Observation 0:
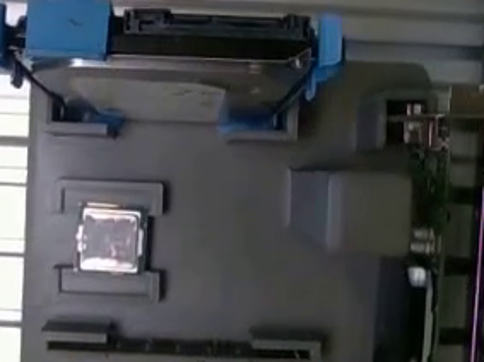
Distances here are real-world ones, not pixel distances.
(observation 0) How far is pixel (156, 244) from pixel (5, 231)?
Approx. 0.084 m
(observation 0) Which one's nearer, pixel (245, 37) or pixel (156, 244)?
Pixel (245, 37)
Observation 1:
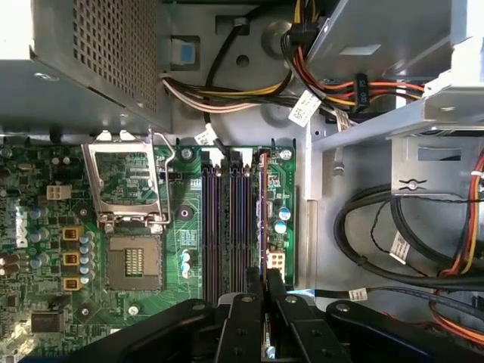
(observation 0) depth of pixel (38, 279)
Approx. 0.355 m
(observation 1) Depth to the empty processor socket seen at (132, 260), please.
Approx. 0.221 m
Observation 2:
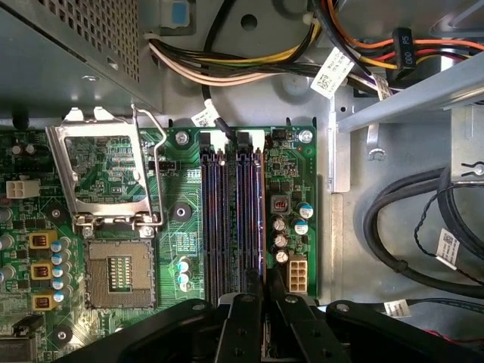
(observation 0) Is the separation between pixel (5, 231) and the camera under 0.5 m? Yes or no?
Yes
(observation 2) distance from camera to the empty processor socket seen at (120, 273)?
Approx. 0.179 m
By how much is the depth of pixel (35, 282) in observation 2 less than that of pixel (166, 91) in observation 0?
0.084 m
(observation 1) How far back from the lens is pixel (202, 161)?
Approx. 0.202 m
